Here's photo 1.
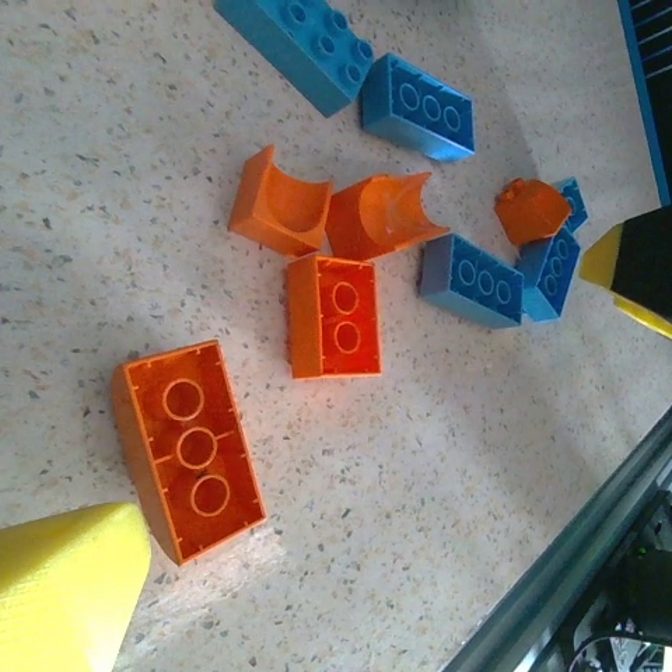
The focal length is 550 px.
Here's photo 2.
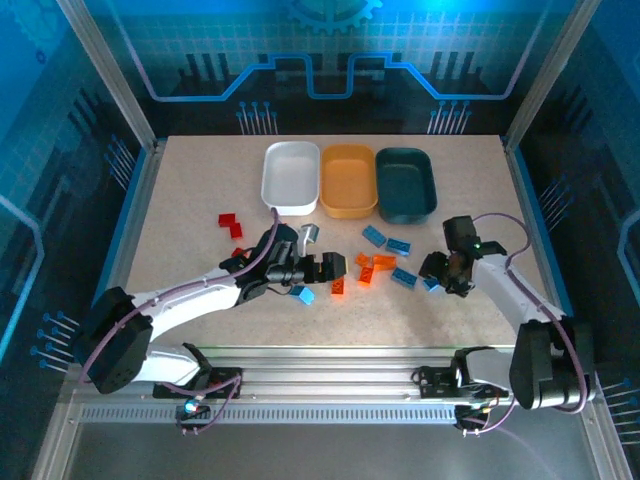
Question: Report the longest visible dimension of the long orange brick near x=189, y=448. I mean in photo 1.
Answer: 6.4 cm

